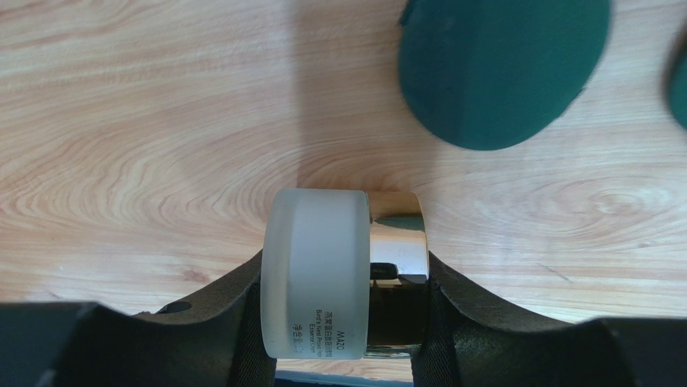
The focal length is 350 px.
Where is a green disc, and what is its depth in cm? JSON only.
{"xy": [499, 55], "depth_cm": 9.0}
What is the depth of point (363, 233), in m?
0.097
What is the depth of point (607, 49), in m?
0.092
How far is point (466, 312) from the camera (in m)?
0.072
